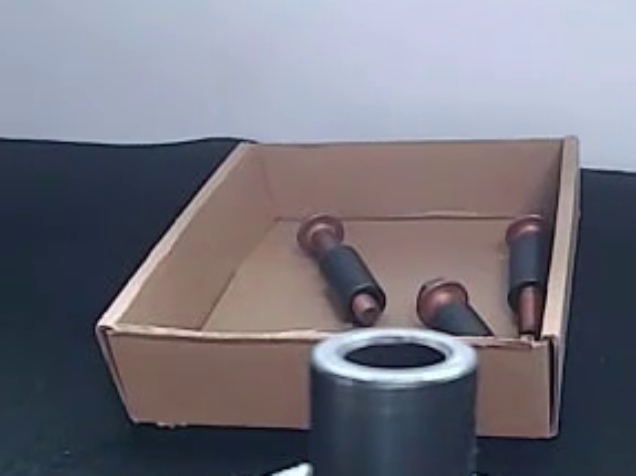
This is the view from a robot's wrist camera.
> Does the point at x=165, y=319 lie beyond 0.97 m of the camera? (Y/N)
N
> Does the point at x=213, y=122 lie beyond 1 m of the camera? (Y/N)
N
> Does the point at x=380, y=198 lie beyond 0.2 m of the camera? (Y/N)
Y
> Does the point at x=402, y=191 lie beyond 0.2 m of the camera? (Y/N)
Y
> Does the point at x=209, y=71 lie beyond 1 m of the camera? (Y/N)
N
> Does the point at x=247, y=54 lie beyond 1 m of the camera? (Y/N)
N
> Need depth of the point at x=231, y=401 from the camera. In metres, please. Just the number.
0.35
